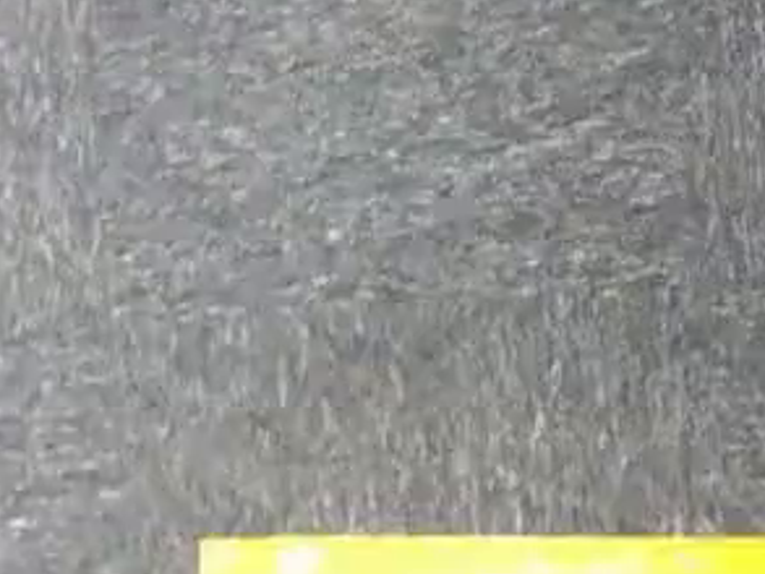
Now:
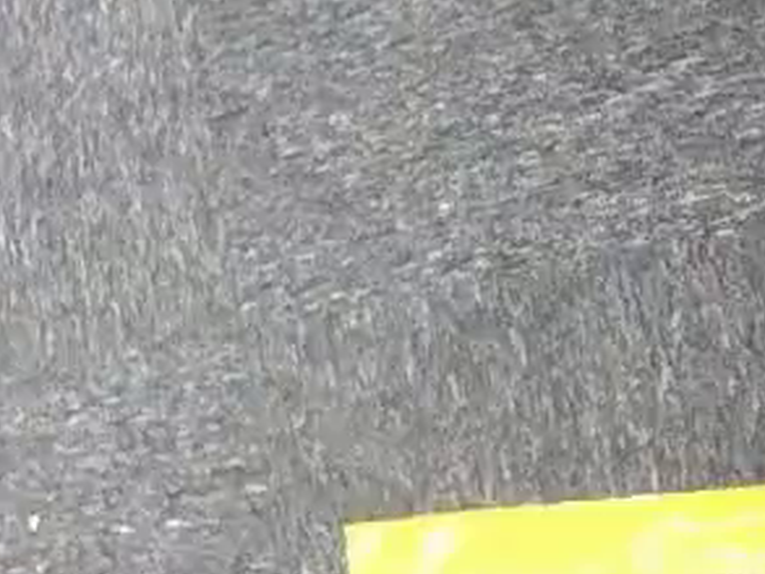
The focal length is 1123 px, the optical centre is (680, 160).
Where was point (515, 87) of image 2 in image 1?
[418, 125]
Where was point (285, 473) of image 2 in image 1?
[142, 482]
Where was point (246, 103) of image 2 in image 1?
[136, 105]
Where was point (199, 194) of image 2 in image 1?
[77, 191]
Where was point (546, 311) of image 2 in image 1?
[428, 349]
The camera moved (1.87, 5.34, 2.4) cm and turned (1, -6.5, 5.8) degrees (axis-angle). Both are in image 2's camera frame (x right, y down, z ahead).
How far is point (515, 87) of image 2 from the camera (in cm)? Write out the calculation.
Same point in image 1: (418, 125)
Lens distortion: small
Corrected for the turn = (418, 125) rotated by (-1, 6.5, -5.8) degrees = (548, 165)
Shift in y = 165 - 87 = 78 px
Pixels from centre = 165 - 160 = 5 px
Depth = (focal length × move down - pixels from centre × move ahead) / shift = (1123 × 5.34 - 5 × 2.4) / 78 = (5996.82 - 12) / 78 = 5984.82 / 78 = 76.7 cm
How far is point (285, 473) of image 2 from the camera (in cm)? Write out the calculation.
Same point in image 1: (142, 482)
Lens distortion: small
Corrected for the turn = (142, 482) rotated by (-1, 6.5, -5.8) degrees = (323, 533)
Shift in y = 533 - 473 = 60 px
Pixels from centre = 533 - 160 = 373 px
Depth = (focal length × move down - pixels from centre × move ahead) / shift = (1123 × 5.34 - 373 × 2.4) / 60 = (5996.82 - 895.2) / 60 = 5101.62 / 60 = 85.0 cm
